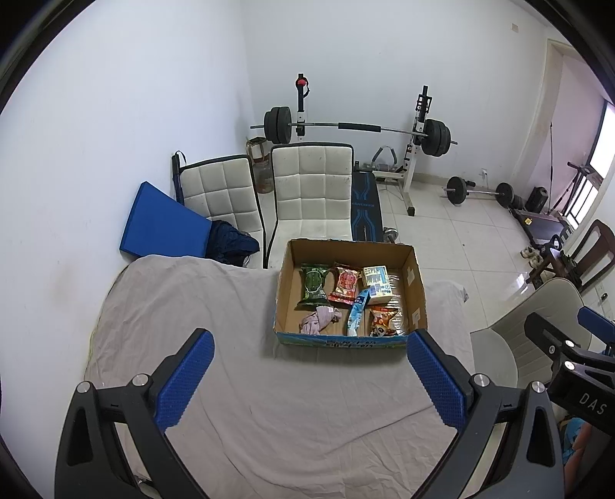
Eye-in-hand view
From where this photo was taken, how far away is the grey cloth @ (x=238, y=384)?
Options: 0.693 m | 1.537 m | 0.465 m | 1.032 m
0.465 m
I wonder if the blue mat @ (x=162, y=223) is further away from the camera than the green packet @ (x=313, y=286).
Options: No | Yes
Yes
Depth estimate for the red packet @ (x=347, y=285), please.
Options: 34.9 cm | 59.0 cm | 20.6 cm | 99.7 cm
59.0 cm
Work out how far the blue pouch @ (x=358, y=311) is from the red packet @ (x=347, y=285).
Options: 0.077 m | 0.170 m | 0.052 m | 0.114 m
0.077 m
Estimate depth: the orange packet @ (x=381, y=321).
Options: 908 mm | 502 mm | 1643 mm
502 mm
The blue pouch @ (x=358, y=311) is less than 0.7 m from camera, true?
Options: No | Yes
Yes
